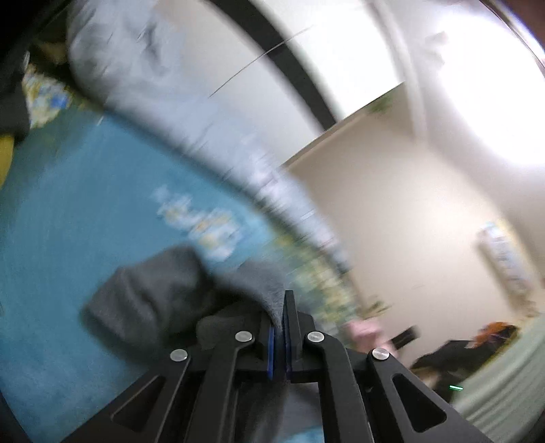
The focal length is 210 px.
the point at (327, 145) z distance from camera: 11 feet
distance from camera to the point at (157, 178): 1 foot
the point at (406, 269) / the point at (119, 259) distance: 8 feet
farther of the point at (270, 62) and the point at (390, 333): The point at (390, 333)
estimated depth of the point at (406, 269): 7 feet
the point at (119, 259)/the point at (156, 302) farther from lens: The point at (119, 259)
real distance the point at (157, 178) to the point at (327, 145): 12 feet
